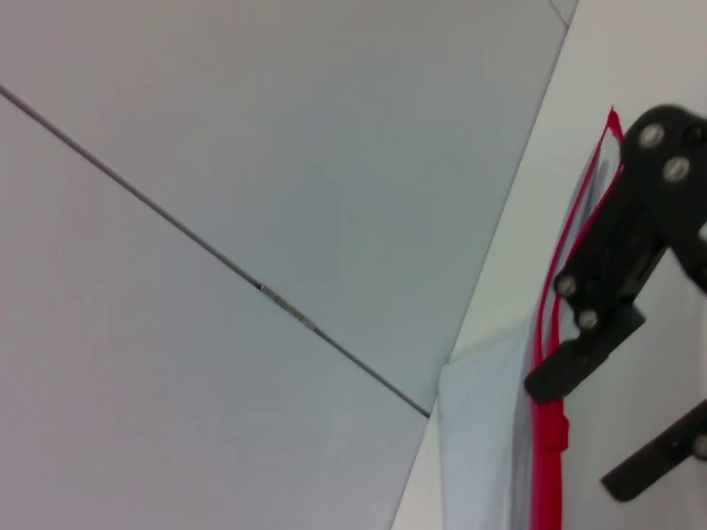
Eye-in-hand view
Please compare pixel <503, 62> and the grey wall at <222, 166> and say which is nearer to the camera.
grey wall at <222, 166>
Of pixel <504, 298> and pixel <303, 287>, which one is farther from the camera?
pixel <504, 298>
Which of pixel <428, 488> and pixel <183, 384> is the camera farther from?
pixel <428, 488>
Please compute the straight-line distance between the grey wall at <222, 166> and pixel <456, 424>. [centimetres]
22.5
What depth does the camera see pixel <456, 424> at? [centimetres]
44.4
Quick check: how far is pixel <220, 321> from pixel <504, 298>? [centimetres]
21.4
